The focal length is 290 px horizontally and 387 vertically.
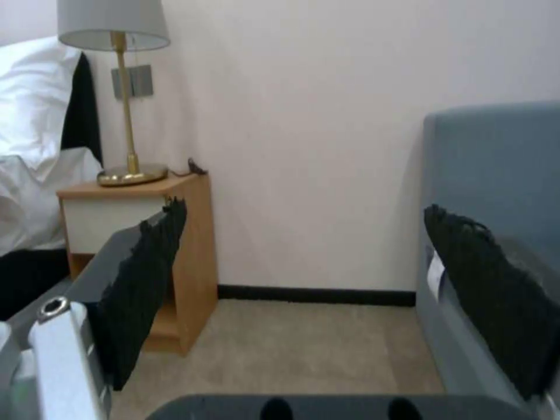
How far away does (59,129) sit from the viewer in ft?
3.44

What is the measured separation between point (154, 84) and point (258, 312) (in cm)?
82.6

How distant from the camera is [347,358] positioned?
0.92 metres

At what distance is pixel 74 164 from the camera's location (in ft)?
3.60

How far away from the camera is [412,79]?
3.285 ft

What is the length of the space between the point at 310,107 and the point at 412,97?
36.5cm

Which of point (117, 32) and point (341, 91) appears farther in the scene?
point (341, 91)

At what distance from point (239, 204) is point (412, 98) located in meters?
0.72

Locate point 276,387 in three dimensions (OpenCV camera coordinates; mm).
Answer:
(-10, 393, 842)

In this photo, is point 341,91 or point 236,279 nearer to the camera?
point 341,91

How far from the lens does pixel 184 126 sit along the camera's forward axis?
117.9cm

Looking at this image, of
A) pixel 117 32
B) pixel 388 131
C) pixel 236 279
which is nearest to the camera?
pixel 117 32

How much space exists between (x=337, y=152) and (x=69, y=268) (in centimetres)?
103.2

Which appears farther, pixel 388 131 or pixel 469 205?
pixel 388 131

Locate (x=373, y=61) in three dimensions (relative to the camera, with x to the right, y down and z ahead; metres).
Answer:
(0.333, -0.404, 1.014)

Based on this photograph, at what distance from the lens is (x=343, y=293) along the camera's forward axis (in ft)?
3.86

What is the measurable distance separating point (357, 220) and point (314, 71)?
0.46m

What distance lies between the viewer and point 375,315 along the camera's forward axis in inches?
43.46

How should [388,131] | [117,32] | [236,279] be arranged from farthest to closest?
[236,279], [388,131], [117,32]

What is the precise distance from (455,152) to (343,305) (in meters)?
0.59

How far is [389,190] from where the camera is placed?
108.1cm

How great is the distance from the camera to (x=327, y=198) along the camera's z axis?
3.697 ft

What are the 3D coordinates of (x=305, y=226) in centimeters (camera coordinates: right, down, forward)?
(10.5, 4.7, 116.1)
